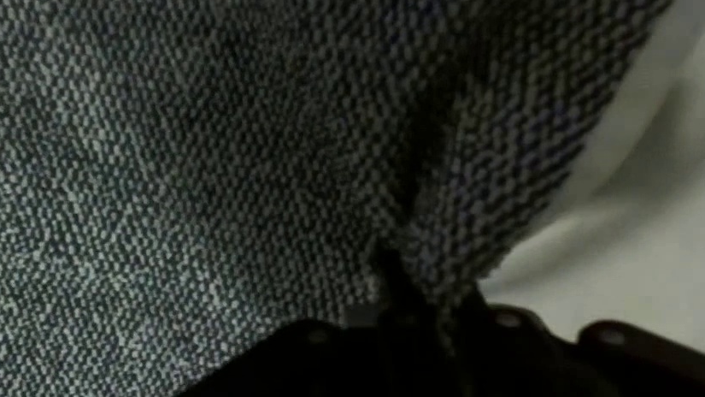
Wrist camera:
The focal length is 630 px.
Find the depth of the point at 690,273. [centimetres] Leave out the unit. 20.1
Find the depth of the gray towel @ 62,170. [centimetres] Leave out the unit. 18.3
Find the depth of the point at 399,31. [centimetres] Leave out the unit. 14.9
Find the depth of the point at 638,85. [centimetres] Leave out the unit. 13.6
Find the depth of the point at 698,233. [centimetres] Leave out the unit. 19.7
Find the depth of the point at 40,277. [centimetres] Leave out the unit. 19.5
